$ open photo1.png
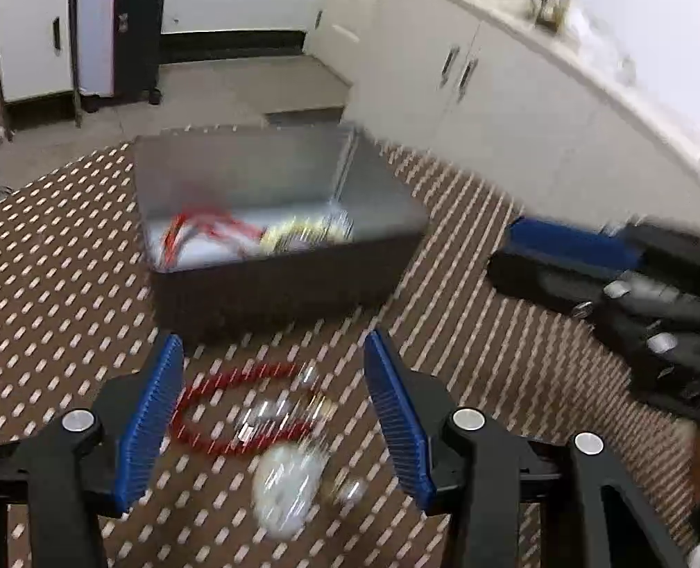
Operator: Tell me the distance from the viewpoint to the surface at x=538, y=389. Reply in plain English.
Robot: Somewhere near 25.8 centimetres.
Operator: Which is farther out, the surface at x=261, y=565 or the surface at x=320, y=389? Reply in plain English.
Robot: The surface at x=320, y=389 is more distant.
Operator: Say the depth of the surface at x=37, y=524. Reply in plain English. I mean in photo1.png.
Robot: 4.4 centimetres, roughly.
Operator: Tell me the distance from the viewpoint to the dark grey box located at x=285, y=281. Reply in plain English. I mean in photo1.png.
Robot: 19.7 centimetres from the camera.
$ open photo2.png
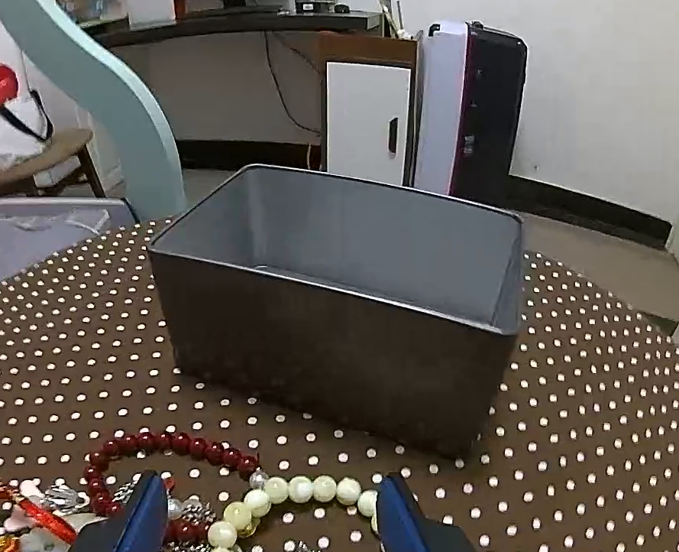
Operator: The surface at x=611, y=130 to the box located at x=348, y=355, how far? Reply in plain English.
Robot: I get 219.1 centimetres.
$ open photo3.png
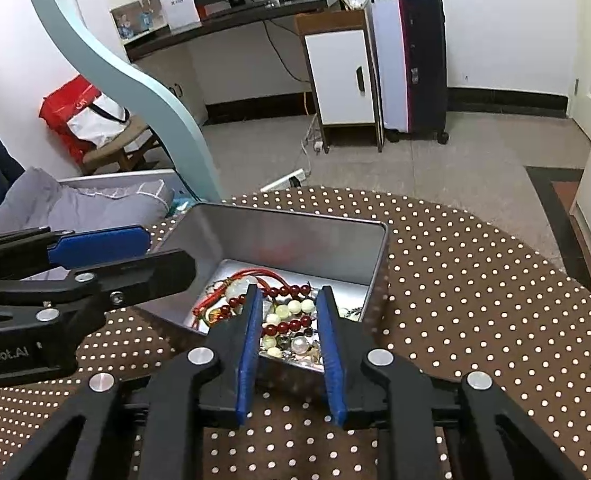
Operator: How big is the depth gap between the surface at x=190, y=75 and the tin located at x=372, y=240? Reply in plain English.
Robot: About 185.8 centimetres further away.
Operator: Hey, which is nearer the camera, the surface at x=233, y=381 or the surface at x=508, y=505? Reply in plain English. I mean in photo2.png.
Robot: The surface at x=508, y=505 is nearer the lens.
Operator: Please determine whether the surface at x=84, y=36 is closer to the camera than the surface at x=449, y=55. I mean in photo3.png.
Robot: yes
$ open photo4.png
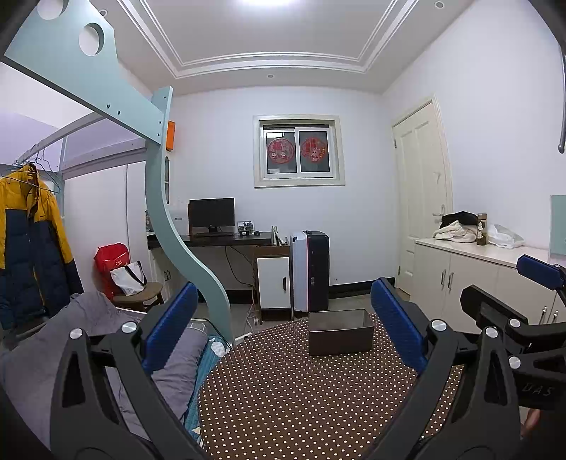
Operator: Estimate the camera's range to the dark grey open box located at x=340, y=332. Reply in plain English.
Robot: 39.5 centimetres from the camera.
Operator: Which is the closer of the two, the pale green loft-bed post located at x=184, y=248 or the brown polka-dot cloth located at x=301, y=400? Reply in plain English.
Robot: The brown polka-dot cloth, it seems.
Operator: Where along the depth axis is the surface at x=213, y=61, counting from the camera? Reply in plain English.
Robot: 181.7 centimetres from the camera.
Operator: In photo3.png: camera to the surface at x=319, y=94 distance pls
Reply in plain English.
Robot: It's about 141.5 centimetres away.
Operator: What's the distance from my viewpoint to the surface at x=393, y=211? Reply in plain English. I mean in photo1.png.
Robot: Around 24.4 centimetres.
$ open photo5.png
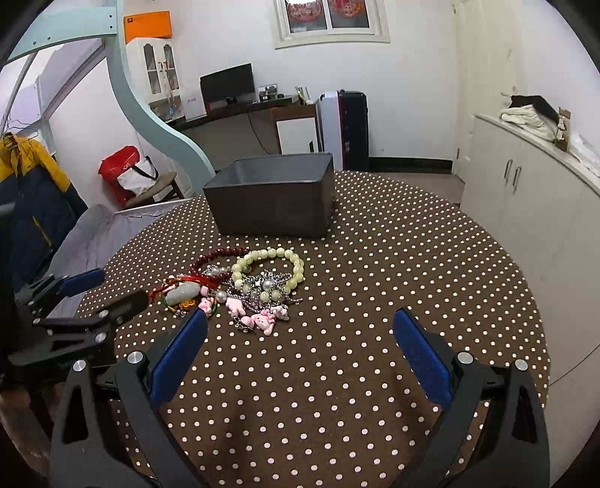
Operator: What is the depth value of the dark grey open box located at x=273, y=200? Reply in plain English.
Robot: Roughly 23.6 centimetres.
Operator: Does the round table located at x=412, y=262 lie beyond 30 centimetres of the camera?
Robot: no
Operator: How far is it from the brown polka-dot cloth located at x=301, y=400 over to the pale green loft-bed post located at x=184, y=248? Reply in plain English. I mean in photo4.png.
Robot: Roughly 76.6 centimetres.
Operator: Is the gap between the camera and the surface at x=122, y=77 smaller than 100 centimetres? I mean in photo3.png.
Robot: yes
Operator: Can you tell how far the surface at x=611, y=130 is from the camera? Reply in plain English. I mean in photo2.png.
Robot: It's roughly 182.3 centimetres from the lens.
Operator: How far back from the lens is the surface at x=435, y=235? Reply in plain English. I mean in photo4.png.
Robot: Approximately 135.1 centimetres.
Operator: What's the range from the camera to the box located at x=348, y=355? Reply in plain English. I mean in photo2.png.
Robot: Looks like 16.6 centimetres.
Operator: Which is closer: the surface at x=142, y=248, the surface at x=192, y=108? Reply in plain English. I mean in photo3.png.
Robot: Looks like the surface at x=142, y=248.
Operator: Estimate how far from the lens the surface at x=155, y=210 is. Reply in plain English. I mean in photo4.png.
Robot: Roughly 84.8 centimetres from the viewpoint.
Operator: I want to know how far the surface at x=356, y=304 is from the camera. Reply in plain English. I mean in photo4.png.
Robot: Approximately 207.5 centimetres.
